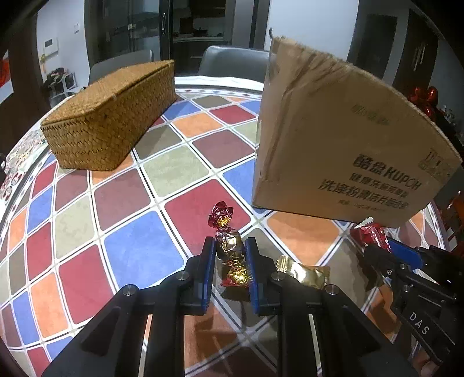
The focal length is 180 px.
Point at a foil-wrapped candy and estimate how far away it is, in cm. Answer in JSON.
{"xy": [229, 244], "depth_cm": 10.8}
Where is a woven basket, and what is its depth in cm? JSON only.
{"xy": [94, 130], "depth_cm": 15.1}
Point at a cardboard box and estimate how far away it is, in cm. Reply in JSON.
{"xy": [347, 149], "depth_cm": 10.1}
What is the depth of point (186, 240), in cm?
15.5
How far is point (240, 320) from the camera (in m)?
0.12
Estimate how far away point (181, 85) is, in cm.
40.8
